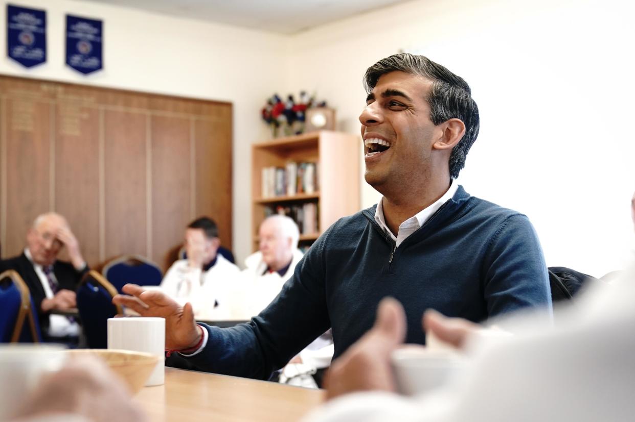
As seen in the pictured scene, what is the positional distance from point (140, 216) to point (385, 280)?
18.4 ft

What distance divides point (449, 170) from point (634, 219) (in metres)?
1.07

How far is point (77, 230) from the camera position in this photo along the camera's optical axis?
680 cm

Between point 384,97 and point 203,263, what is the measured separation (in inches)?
175

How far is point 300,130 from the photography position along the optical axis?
7.44 meters

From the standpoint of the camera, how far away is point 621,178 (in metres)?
5.12

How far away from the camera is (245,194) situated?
308 inches

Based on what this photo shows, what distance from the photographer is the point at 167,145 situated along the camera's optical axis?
7332mm

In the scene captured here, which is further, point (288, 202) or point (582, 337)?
point (288, 202)

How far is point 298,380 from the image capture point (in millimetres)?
3572

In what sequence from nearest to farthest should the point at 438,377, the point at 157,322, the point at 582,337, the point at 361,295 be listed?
the point at 582,337, the point at 438,377, the point at 157,322, the point at 361,295

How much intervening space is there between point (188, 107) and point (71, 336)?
2647mm

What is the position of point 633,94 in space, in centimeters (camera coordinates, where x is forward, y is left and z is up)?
(510, -206, 76)

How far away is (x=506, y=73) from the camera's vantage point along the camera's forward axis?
19.5 feet

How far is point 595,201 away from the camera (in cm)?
527

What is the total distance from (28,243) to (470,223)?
197 inches

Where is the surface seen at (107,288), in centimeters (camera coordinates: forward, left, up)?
(488, 131, -48)

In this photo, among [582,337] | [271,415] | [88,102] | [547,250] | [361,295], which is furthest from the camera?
[88,102]

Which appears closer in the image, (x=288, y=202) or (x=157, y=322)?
(x=157, y=322)

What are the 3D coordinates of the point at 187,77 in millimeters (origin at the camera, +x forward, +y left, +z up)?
(7391, 1229, 1265)

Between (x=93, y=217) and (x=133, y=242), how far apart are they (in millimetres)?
427

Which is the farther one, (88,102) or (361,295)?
(88,102)

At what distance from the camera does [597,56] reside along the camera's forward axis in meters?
5.33
